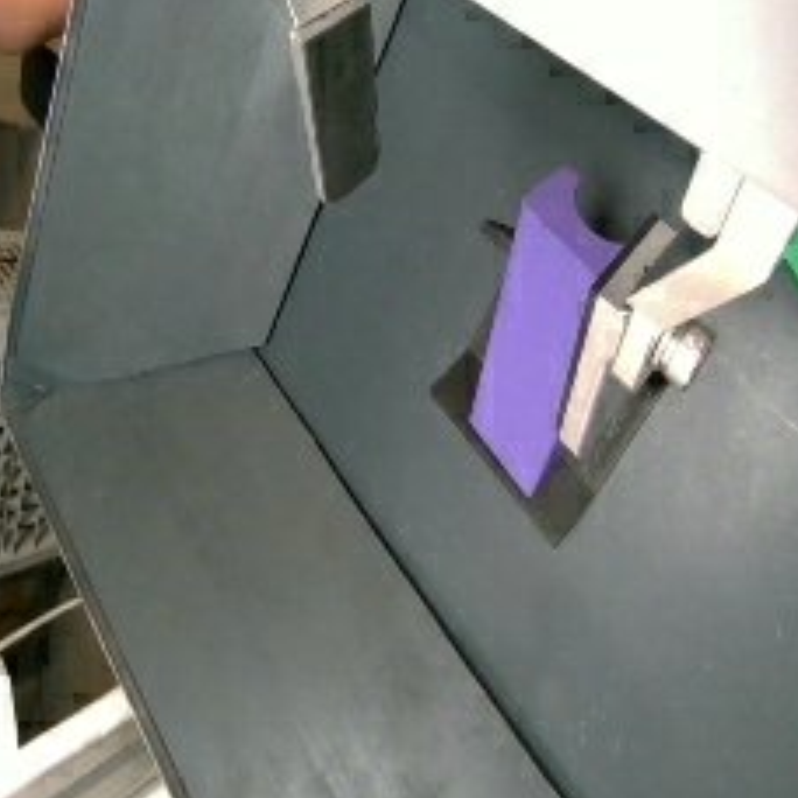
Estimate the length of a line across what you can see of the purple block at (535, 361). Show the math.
Physical span ≈ 14.9 cm
Edges: (508, 472), (575, 204)
Span in the image = sqrt((575 - 508)^2 + (472 - 204)^2) = 276 px
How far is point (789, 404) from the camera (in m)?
0.310
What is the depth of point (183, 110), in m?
0.435
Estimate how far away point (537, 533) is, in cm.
39.7
